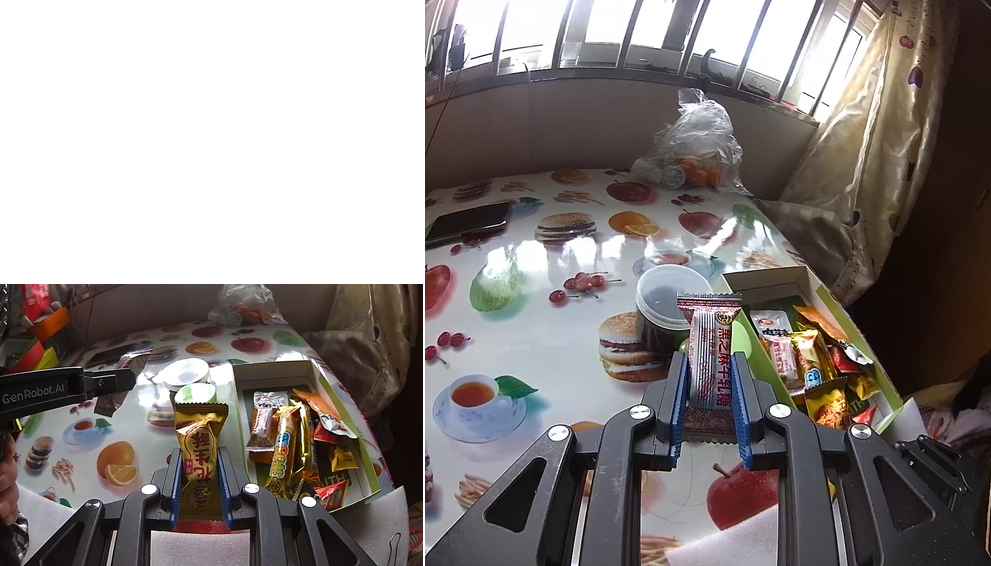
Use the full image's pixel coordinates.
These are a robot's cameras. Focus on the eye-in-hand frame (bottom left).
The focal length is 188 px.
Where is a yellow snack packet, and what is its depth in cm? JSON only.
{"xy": [200, 441], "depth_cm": 11.3}
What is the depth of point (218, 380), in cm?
33.8
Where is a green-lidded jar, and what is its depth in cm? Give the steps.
Location: (197, 393)
Edges: (176, 393), (216, 392)
Apparent size = sqrt((216 - 176)**2 + (393 - 392)**2) = 40 px
Physical size ~ 4.9 cm
Distance = focal length * physical size / apparent size = 188 * 4.9 / 40 = 23.0 cm
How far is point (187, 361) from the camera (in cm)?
28.7
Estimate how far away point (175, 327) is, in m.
0.59
